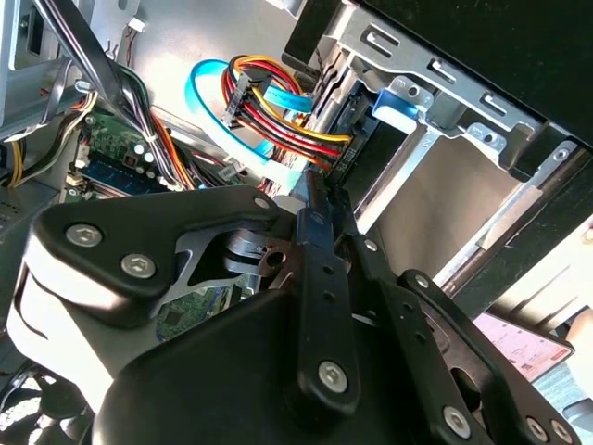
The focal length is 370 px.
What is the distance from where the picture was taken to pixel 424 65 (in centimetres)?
11.7

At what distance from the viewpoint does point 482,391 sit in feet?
0.30

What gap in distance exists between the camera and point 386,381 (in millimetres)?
77

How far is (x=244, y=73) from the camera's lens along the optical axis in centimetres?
14.3

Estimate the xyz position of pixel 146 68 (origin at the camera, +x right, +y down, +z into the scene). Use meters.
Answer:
(-0.115, -0.118, 0.283)

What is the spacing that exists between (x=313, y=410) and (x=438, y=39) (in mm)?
107

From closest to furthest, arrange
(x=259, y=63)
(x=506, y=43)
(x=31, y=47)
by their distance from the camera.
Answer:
(x=506, y=43), (x=259, y=63), (x=31, y=47)

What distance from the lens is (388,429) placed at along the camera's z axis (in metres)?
0.07

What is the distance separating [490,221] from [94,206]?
0.14 m

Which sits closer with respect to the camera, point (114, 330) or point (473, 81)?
point (114, 330)

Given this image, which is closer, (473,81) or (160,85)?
(473,81)

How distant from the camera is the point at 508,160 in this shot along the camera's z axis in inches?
5.46

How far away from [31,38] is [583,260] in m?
0.50

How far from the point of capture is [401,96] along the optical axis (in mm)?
133

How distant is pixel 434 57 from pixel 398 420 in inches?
4.10

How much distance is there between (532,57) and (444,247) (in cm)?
11.6

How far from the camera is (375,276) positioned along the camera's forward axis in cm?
10.8

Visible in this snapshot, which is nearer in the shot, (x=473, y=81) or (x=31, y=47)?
(x=473, y=81)

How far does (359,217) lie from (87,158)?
9.32 inches

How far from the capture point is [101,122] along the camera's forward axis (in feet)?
0.95

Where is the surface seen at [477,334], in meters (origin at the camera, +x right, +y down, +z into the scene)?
(0.053, 0.033, 0.105)

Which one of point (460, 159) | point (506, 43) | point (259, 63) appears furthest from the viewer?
point (460, 159)

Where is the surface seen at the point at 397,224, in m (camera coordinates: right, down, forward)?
(0.076, 0.003, 0.273)
